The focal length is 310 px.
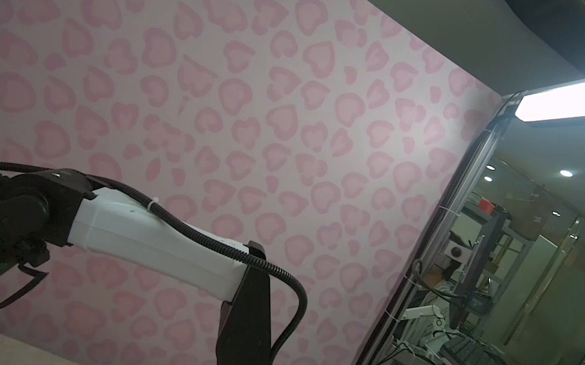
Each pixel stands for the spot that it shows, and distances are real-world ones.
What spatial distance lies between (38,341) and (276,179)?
62.6 cm

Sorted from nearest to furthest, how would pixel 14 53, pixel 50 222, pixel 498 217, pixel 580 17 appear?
1. pixel 50 222
2. pixel 498 217
3. pixel 14 53
4. pixel 580 17

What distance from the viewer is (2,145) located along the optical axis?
657mm

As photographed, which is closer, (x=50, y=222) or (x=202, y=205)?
(x=50, y=222)

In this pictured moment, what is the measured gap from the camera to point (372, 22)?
717 mm

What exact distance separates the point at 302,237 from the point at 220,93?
13.83 inches

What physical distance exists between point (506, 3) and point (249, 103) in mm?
2260

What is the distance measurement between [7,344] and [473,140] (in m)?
1.073

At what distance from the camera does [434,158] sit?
745 millimetres

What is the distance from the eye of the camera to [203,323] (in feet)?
2.381

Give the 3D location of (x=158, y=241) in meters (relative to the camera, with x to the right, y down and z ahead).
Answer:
(-0.143, 0.061, 0.337)

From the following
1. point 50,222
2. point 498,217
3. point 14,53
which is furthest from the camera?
point 14,53

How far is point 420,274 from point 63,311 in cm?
81.7

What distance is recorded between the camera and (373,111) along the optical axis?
73.1 centimetres

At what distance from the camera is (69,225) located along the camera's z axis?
31.6 centimetres

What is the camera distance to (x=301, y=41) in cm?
70.7

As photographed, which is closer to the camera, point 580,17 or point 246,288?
point 246,288

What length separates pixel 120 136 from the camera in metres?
0.681

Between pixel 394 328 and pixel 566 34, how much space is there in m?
2.398

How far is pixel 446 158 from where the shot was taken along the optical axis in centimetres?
74.6

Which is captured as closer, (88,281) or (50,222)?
(50,222)

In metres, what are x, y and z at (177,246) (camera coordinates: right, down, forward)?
(-0.124, 0.067, 0.340)

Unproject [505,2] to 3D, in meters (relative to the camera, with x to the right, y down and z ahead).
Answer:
(1.406, -1.103, 2.090)
